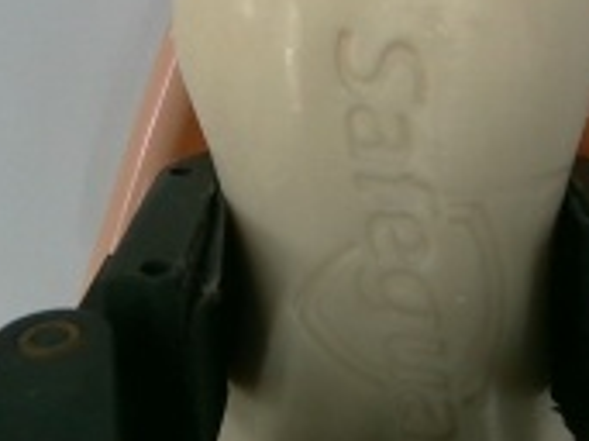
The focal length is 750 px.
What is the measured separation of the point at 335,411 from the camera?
3.10 inches

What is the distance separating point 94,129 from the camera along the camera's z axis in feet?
0.526

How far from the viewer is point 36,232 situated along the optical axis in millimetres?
171

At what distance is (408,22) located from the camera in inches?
2.49

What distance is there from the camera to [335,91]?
66 mm

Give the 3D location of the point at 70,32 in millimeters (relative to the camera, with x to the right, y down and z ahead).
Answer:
(-47, -40, 156)

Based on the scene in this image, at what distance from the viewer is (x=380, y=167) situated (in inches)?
2.71

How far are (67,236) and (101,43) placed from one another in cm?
4.4

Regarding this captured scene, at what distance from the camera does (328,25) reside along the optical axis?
0.064 metres

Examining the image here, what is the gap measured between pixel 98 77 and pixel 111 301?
0.098 meters

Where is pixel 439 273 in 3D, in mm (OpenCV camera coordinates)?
(14, 5, 73)

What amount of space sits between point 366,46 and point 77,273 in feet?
0.402

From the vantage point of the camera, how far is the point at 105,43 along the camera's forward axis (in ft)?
0.507

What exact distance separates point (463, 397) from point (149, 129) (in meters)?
0.070

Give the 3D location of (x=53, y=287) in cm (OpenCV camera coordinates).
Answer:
(-5.4, 1.5, 17.3)

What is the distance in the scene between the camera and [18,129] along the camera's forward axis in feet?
0.543
